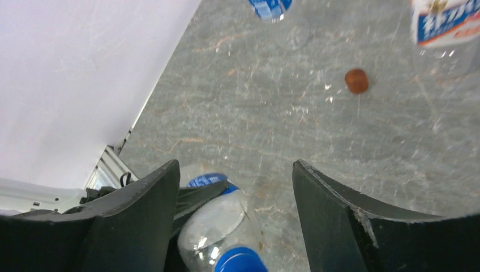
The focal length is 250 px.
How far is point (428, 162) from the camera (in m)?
0.301
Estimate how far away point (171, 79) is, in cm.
68.6
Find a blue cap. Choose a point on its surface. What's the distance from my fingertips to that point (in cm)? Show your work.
Where the fingertips would meet: at (236, 164), depth ≈ 15.0 cm
Blue cap: at (240, 260), depth ≈ 14.6 cm
Forward = object depth − fingertip depth = 14.6 − 15.0 = -0.4 cm
Right of the fingertips ≈ 0.3 cm
Down from the fingertips ≈ 5.7 cm
Straight-line distance = √(forward² + right² + down²) = √((-0.4)² + 0.3² + 5.7²) = 5.7 cm
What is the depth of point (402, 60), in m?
0.356
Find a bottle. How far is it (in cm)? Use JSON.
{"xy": [445, 19], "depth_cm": 23.1}
